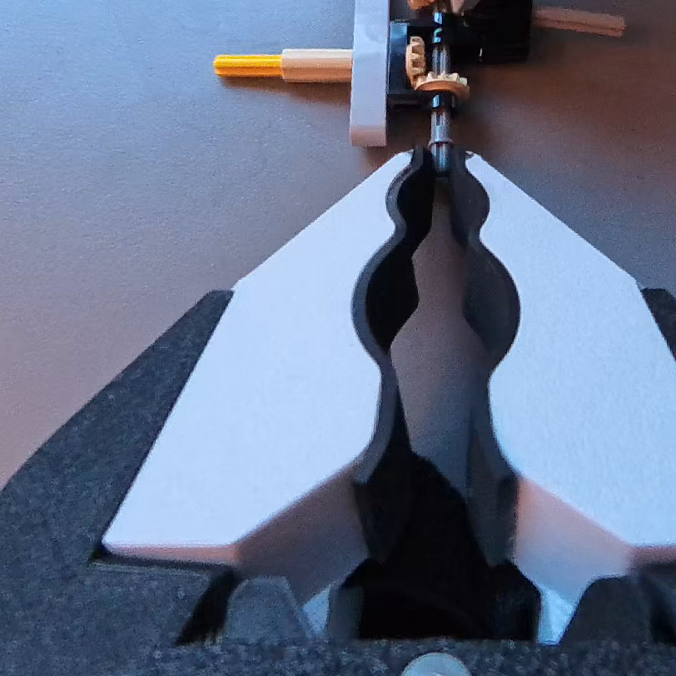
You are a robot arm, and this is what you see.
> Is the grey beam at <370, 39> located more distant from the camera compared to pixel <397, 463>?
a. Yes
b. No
a
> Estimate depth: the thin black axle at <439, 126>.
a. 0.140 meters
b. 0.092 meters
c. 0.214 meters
a
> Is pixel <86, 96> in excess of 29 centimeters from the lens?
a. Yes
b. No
b
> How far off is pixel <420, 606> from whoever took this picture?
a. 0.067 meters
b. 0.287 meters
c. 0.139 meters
c
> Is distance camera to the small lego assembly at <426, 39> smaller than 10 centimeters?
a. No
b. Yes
a
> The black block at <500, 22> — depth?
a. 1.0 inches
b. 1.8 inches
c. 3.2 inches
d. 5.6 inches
d
